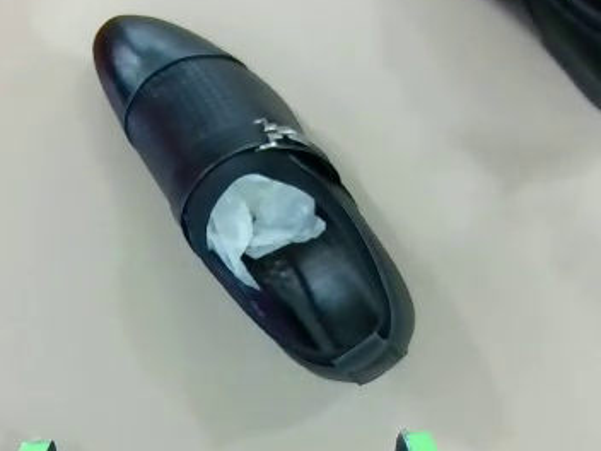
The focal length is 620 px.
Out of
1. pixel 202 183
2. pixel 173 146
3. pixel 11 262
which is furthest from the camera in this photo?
pixel 11 262

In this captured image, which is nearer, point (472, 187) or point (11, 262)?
point (472, 187)

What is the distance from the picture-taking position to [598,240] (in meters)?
0.356

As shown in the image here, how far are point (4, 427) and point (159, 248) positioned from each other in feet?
0.597

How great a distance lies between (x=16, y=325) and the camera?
0.404 meters

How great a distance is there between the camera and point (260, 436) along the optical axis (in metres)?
0.374

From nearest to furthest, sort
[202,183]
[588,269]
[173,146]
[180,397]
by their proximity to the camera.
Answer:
[202,183] < [173,146] < [588,269] < [180,397]

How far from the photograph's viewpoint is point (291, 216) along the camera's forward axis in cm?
33.1

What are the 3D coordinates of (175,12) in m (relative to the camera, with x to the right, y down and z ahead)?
(-0.083, -0.148, 0.405)

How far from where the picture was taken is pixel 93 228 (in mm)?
401

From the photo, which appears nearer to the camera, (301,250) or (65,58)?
(301,250)

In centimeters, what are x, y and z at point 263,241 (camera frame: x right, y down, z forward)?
(-2.0, 0.9, 33.9)

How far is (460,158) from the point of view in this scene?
37.2 centimetres

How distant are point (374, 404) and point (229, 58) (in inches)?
8.95

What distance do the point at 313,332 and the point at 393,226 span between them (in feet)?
0.292

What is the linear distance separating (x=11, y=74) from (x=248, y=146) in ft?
0.778

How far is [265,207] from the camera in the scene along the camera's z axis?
1.079 ft

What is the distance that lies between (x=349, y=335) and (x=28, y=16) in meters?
0.333

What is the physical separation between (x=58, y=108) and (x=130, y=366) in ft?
0.619

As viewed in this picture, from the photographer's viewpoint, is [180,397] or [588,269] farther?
[180,397]

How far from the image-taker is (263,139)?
0.304 metres

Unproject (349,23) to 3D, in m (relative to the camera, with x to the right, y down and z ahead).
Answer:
(0.034, -0.131, 0.388)

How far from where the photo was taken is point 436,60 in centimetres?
37.9
